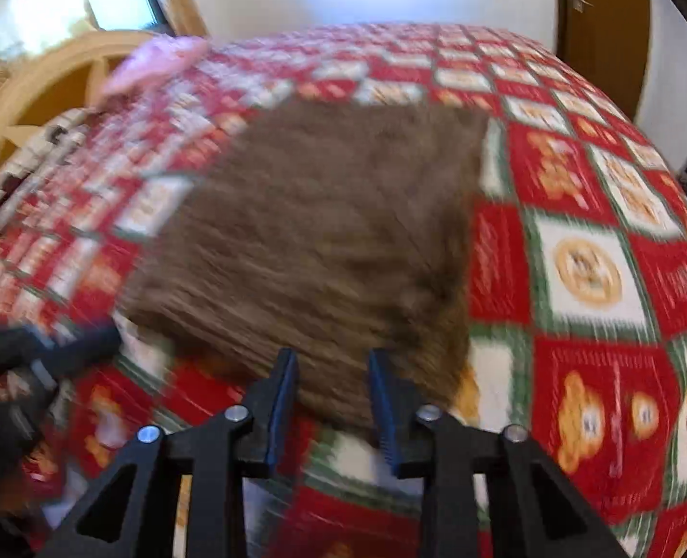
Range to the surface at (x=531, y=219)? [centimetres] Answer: 16.2 cm.
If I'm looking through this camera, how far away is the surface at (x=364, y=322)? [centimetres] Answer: 12.9 cm.
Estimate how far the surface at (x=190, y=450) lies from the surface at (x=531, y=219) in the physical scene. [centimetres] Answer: 20.9 cm.
